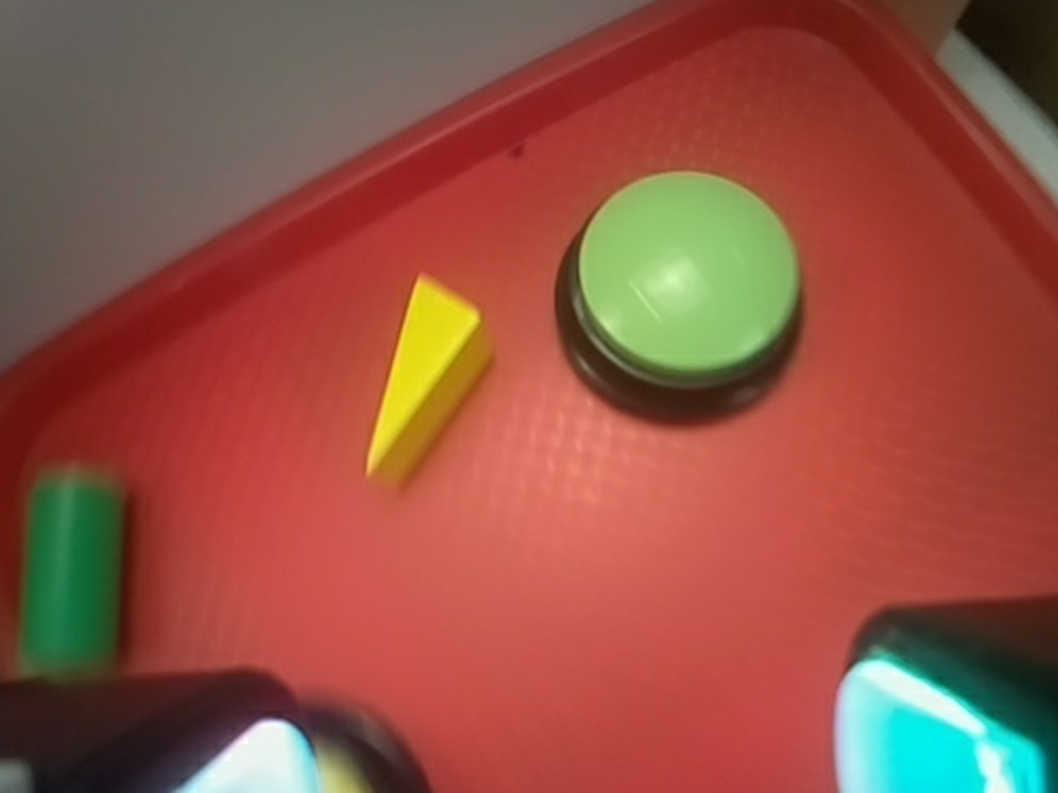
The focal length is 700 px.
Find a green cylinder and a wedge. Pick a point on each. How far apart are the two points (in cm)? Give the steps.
Green cylinder: pixel (71, 567), depth ≈ 21.2 cm
Wedge: pixel (425, 378), depth ≈ 22.5 cm
Difference across the image ≈ 12.6 cm
Depth difference = 22.5 − 21.2 = 1.3 cm
Straight-line distance = √(difference across the image² + depth difference²) = √(12.6² + 1.3²) = 12.7 cm
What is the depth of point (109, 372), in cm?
24.8
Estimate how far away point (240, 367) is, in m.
0.251
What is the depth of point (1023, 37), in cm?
29.5
